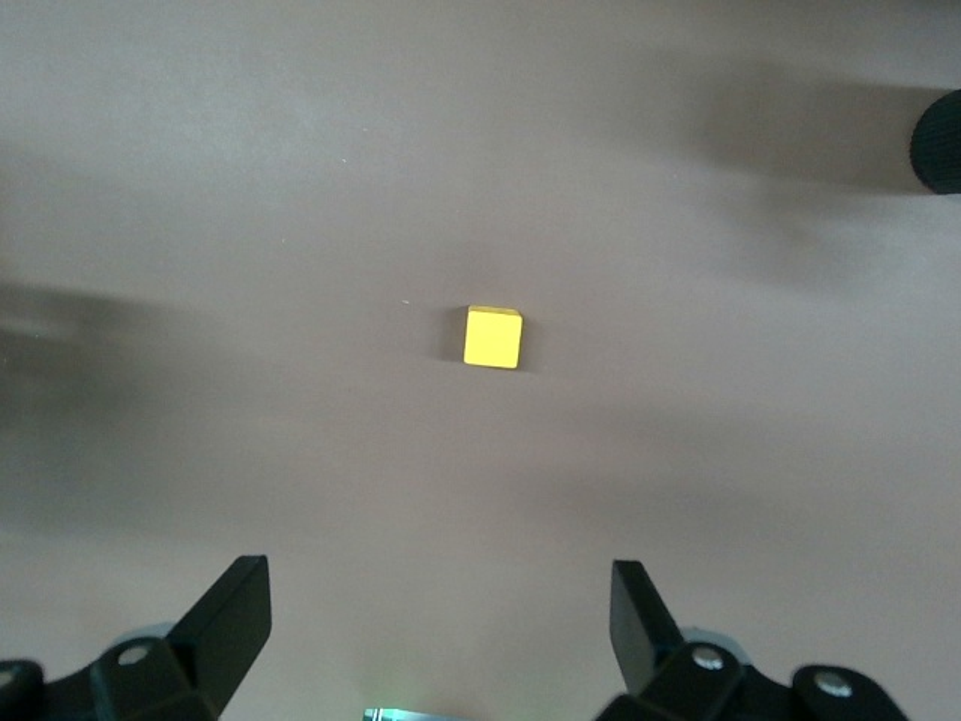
To grasp the yellow block located at (491, 344), the jaws have to slide right.
The forward distance from the fingertips along the gripper's axis to the yellow block located at (491, 344) is 37.9 centimetres.
In the gripper frame, the vertical correction needed to align with the yellow block located at (491, 344) is 3.3 centimetres up.
